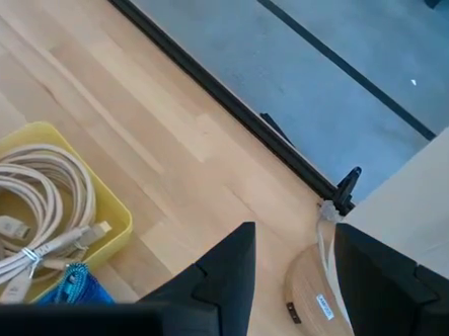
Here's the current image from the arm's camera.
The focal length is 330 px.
**Question:** Is it a move to the right to line the TCP up with the yellow tray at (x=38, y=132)?
(a) No
(b) Yes
**Answer:** (a) No

